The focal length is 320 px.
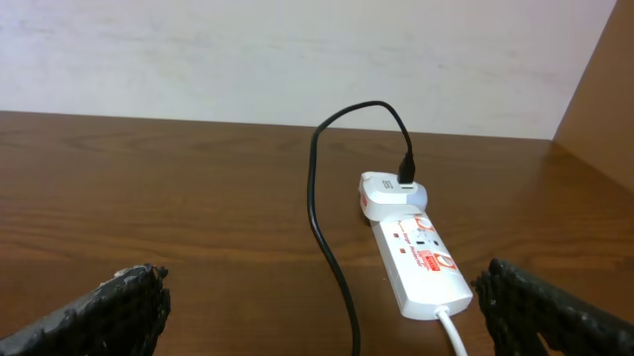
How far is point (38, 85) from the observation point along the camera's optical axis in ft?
1.789

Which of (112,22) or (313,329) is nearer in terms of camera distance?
(313,329)

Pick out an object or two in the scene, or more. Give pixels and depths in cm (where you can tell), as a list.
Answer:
- cable [314,222]
- socket [421,262]: 29.6 cm

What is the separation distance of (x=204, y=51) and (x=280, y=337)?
18.51 inches

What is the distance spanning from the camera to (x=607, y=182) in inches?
19.76

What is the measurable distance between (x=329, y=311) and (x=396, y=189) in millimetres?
144

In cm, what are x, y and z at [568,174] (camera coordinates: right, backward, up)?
(41.2, -51.6, 0.3)

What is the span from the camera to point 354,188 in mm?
438

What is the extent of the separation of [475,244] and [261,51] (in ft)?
1.442

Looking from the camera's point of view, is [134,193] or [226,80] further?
[226,80]

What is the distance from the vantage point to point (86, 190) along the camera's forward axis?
1.306 feet

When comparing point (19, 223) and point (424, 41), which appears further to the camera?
point (424, 41)

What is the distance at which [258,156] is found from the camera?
0.500 m

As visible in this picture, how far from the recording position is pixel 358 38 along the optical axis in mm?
546

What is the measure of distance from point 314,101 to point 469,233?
357 millimetres

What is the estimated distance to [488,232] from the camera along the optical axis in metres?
0.375

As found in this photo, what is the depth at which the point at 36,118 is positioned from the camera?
0.569m

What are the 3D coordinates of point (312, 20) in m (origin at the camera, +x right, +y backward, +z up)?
(-0.002, -0.526, 0.257)
